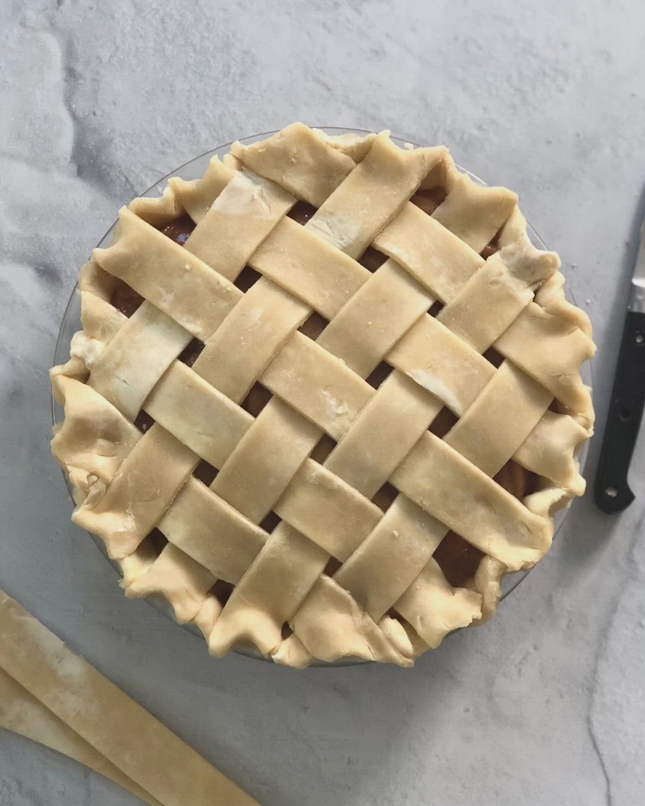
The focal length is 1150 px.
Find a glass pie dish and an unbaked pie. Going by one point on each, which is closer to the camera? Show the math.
Glass pie dish: pixel (76, 325), depth ≈ 54.3 cm
Unbaked pie: pixel (326, 397), depth ≈ 46.6 cm
Comparison: 46.6 < 54.3
Closer to the camera: unbaked pie
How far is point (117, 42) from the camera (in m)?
0.58
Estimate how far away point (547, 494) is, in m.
0.48
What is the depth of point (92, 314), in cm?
48.5
